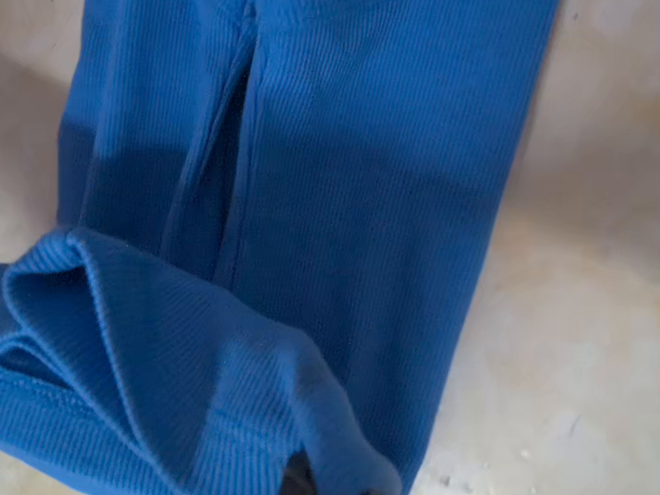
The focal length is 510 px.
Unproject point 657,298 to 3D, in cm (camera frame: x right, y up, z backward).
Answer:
(10.2, -1.4, -16.3)

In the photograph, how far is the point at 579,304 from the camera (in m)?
0.170

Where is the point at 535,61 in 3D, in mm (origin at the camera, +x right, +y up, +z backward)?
(66, 56, -161)

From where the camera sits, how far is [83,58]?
207mm

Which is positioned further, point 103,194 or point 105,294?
point 103,194

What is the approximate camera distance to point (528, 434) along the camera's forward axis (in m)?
0.179

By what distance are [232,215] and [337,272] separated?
4.2 cm

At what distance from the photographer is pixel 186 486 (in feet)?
0.360

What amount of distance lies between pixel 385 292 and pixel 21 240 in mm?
173

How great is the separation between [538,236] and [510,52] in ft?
0.187

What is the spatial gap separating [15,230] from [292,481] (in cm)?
20.8

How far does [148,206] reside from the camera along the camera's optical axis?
0.635 ft

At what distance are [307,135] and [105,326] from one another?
0.089m

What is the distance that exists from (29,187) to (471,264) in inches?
7.72

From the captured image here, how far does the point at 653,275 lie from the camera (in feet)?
0.534

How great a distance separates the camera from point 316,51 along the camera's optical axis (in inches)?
6.39

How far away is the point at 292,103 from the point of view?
0.169m

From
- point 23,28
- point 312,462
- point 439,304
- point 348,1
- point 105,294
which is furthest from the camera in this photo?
point 23,28

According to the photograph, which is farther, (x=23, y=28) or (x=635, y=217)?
(x=23, y=28)

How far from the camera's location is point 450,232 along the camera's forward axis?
6.78 inches

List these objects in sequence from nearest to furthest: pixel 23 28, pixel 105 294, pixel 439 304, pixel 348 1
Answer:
pixel 105 294 → pixel 348 1 → pixel 439 304 → pixel 23 28

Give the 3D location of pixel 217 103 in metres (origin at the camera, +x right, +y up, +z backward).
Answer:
(-0.040, 0.049, -0.180)
